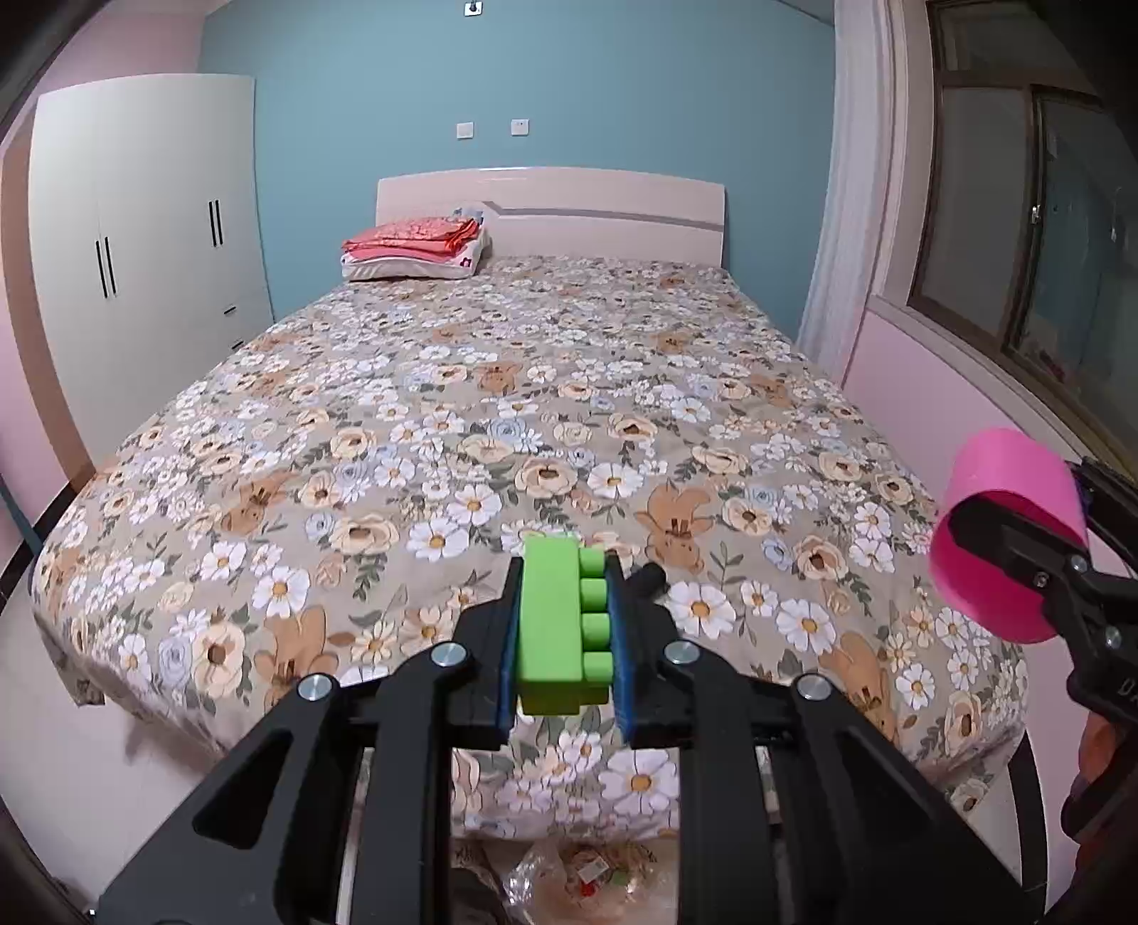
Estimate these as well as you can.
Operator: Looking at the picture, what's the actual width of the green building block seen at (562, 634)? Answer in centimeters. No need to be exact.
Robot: Just about 2 centimetres.
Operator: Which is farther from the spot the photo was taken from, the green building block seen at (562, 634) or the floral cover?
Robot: The floral cover is more distant.
